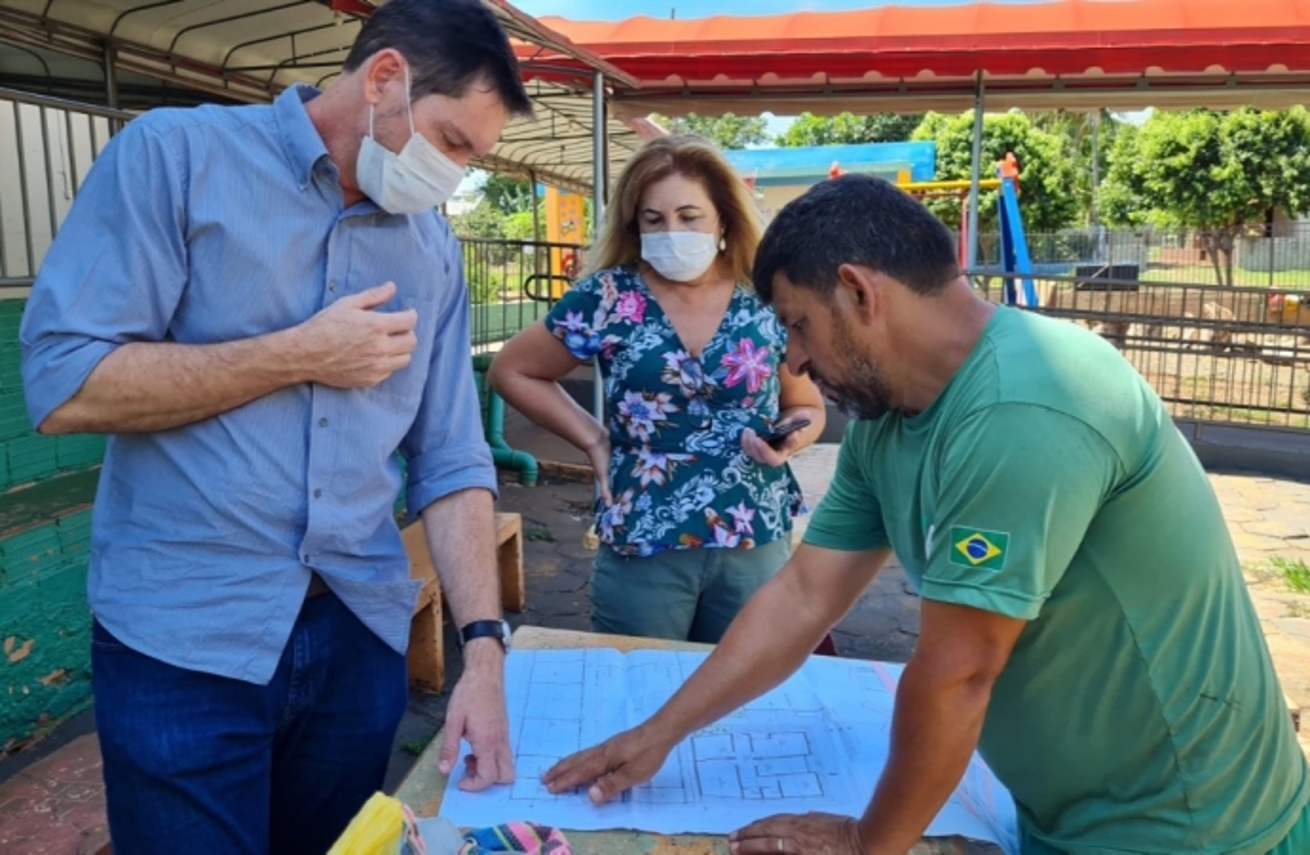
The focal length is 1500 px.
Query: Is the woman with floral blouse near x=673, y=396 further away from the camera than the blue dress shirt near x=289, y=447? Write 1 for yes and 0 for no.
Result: 1
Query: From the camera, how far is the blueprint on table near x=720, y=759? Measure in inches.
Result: 82 in
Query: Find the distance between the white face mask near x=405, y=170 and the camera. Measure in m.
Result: 1.97 m
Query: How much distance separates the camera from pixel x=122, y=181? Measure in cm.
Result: 178 cm
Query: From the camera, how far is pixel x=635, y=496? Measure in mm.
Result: 2722 mm
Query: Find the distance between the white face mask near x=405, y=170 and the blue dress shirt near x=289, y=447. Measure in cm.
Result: 39 cm
